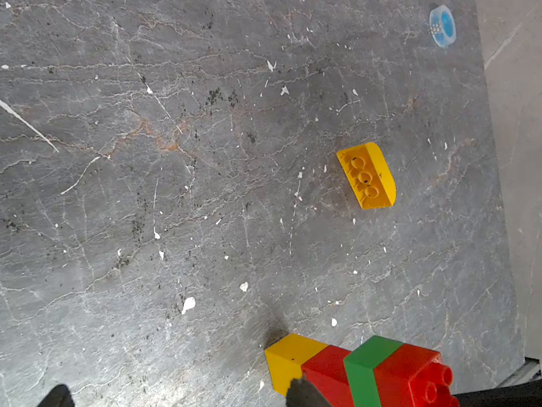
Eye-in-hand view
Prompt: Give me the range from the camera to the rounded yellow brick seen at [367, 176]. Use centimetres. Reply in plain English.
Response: In this image, the depth of the rounded yellow brick seen at [367, 176] is roughly 37.6 cm.

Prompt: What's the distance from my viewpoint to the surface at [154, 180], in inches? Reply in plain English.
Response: Looking through the camera, the surface at [154, 180] is about 8.8 in away.

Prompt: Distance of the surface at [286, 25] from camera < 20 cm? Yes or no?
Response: No

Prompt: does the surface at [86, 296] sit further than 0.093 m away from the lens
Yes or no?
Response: Yes

